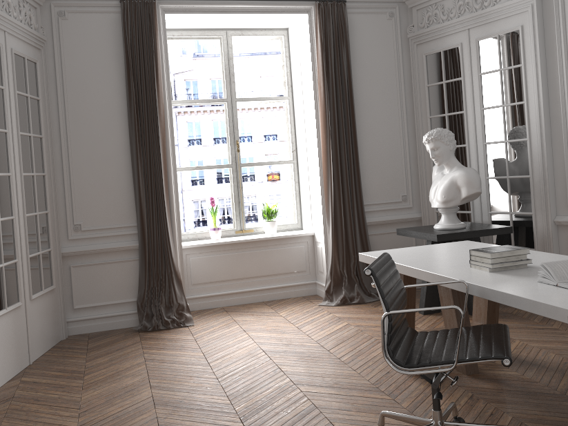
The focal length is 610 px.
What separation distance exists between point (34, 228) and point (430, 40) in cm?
425

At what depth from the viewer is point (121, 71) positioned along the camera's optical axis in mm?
5787

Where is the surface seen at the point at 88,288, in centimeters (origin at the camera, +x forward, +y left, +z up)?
(579, 184, -71)

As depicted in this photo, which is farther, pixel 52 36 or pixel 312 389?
pixel 52 36

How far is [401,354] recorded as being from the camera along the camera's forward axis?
273 centimetres

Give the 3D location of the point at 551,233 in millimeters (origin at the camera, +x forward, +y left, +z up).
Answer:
(5313, -2322, -171)

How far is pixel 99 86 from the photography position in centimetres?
574

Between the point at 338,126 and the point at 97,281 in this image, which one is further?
the point at 338,126

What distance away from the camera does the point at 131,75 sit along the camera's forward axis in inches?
225

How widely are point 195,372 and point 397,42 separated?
13.6 feet

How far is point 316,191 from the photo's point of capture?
21.4 feet

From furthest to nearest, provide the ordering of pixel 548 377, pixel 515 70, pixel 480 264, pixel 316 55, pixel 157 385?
pixel 316 55
pixel 515 70
pixel 157 385
pixel 548 377
pixel 480 264

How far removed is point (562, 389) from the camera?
3.59m

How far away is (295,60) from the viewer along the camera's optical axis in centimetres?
678

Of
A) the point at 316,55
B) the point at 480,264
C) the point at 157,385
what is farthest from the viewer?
the point at 316,55

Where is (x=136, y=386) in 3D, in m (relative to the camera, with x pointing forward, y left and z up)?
(4.17, 0.99, -1.17)

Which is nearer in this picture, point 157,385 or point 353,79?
point 157,385

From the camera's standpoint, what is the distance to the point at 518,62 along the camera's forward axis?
5.43 metres

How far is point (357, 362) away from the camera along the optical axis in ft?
14.2

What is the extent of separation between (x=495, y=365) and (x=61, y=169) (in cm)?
407

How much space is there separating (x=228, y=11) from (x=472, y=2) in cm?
238

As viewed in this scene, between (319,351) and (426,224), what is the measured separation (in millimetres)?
2482

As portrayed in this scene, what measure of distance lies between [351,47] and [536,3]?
1920 mm
